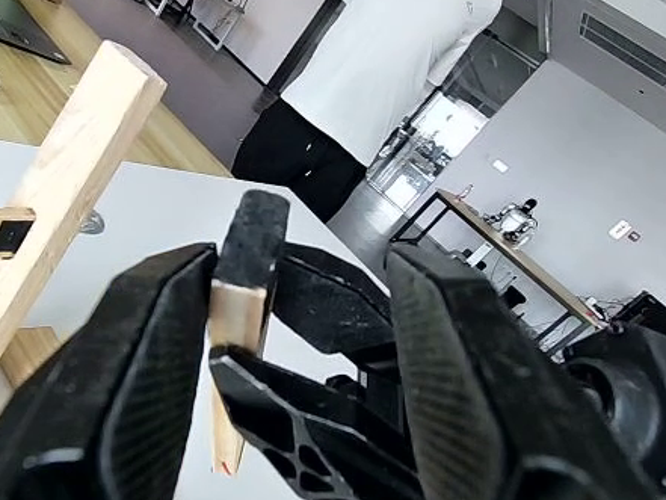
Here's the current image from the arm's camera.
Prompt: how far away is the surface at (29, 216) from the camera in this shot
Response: 21 centimetres

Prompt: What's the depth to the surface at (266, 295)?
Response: 10 centimetres

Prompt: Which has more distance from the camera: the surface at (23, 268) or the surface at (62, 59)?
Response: The surface at (62, 59)

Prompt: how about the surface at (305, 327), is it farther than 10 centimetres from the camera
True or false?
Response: True

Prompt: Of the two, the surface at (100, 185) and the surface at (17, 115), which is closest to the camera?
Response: The surface at (100, 185)

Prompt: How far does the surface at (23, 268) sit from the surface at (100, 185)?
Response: 6 centimetres

